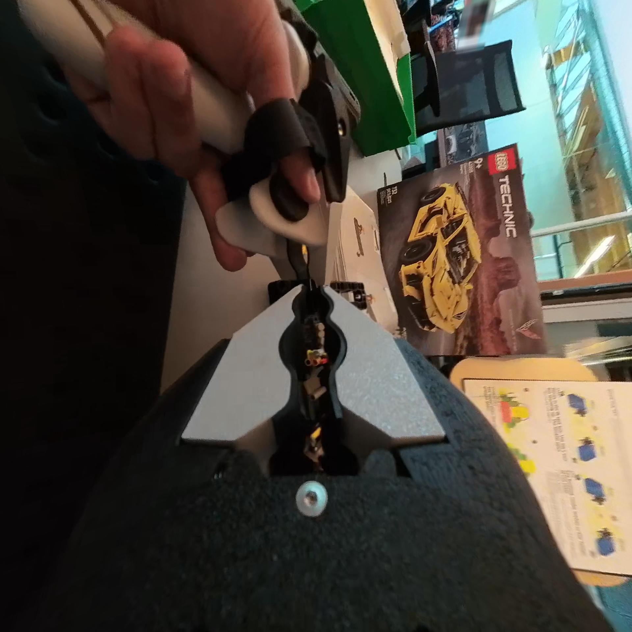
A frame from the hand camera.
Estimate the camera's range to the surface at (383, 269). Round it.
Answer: approx. 56 centimetres
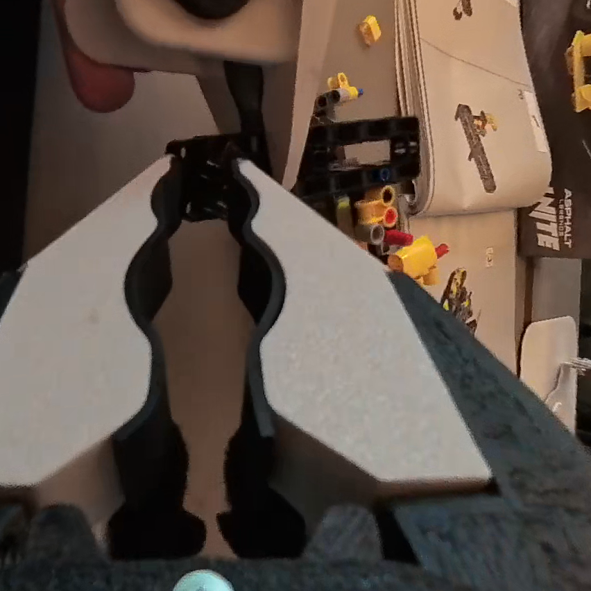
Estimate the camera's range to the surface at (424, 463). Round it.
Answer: approx. 7 centimetres
